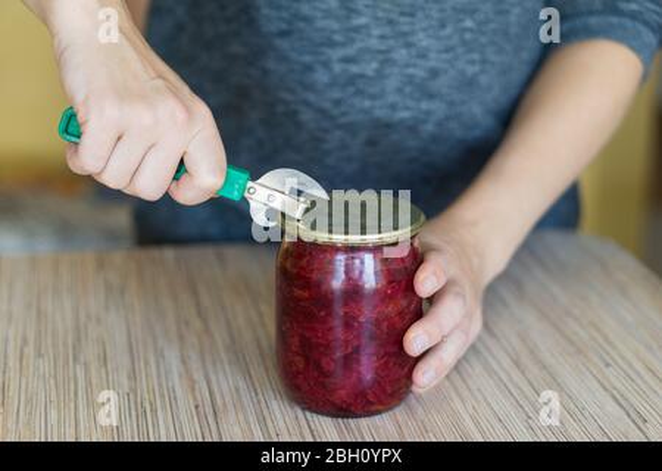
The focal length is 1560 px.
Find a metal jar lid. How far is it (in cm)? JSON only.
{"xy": [358, 220], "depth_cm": 92.4}
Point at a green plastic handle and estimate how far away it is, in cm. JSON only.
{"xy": [225, 190], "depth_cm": 95.5}
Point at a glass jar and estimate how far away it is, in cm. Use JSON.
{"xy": [347, 314], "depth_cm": 92.8}
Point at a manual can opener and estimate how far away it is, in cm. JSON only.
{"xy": [240, 184], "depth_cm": 95.4}
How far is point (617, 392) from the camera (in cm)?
99.2
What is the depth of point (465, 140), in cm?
122.2
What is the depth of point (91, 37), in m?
0.921
